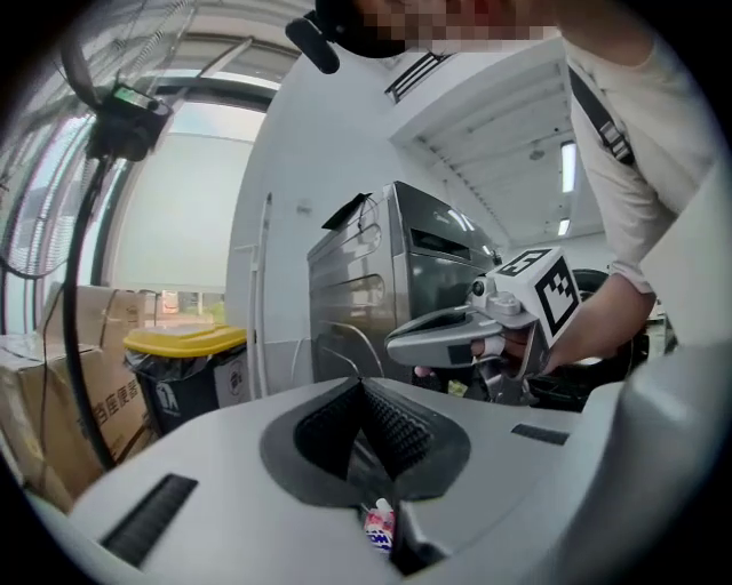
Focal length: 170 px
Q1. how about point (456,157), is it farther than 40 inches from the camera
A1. Yes

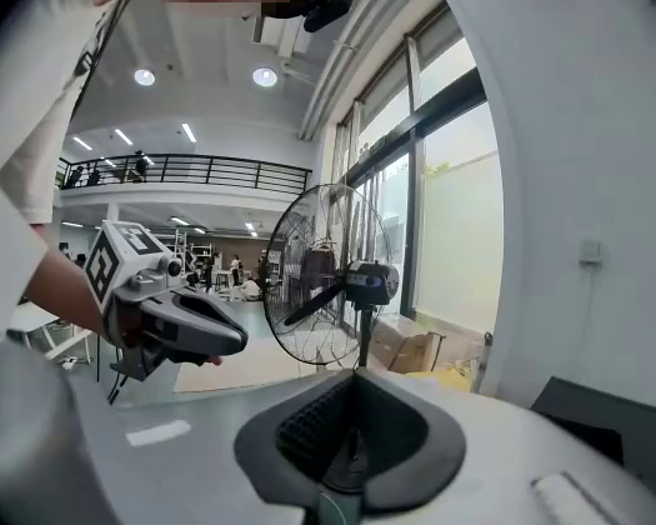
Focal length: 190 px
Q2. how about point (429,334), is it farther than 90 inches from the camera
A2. No

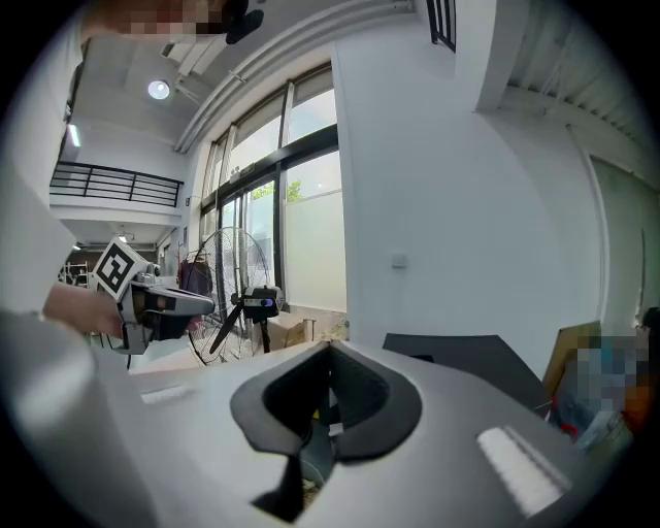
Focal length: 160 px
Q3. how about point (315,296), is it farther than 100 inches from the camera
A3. No

